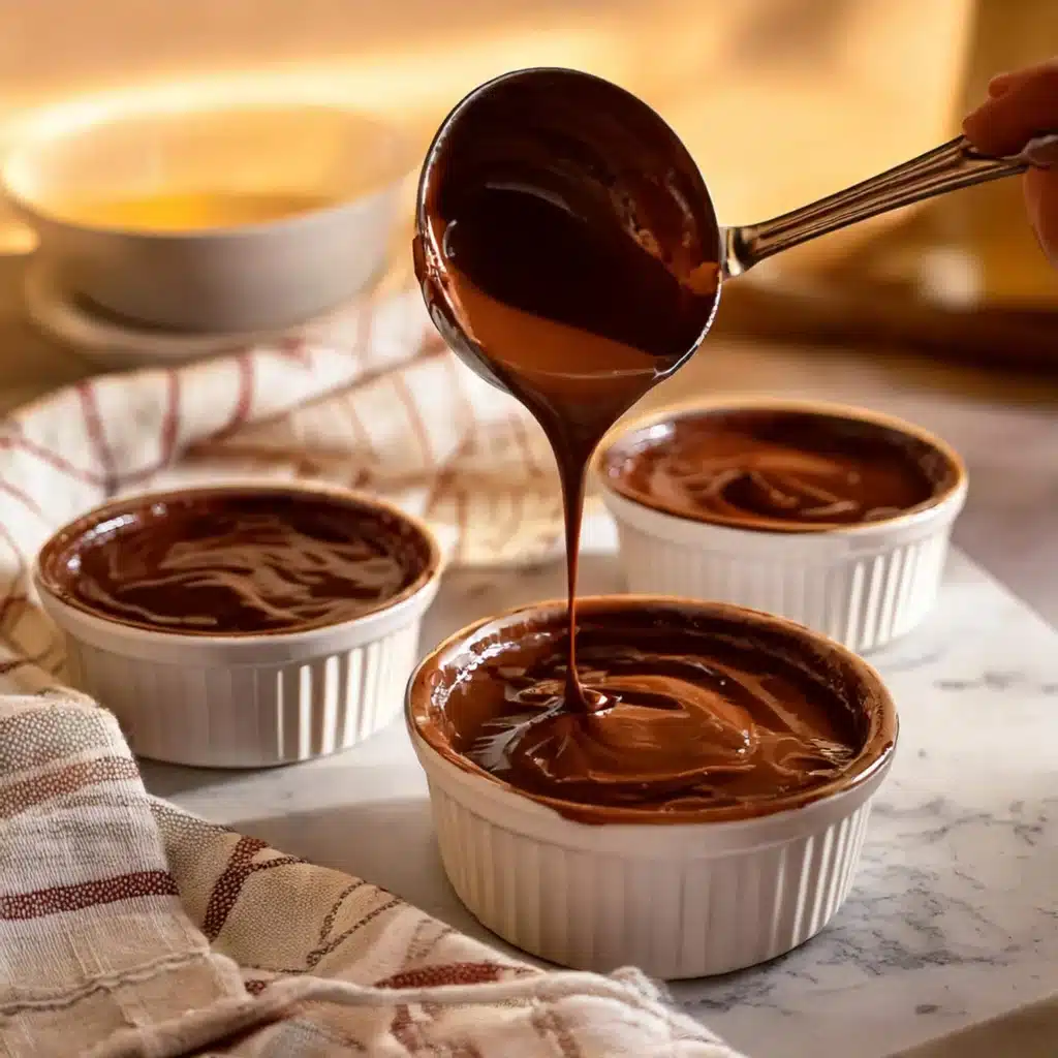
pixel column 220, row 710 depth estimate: 565mm
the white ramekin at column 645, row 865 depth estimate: 485mm
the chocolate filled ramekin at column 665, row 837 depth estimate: 480mm
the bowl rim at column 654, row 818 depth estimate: 480mm
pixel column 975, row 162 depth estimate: 507mm
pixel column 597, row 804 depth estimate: 493mm
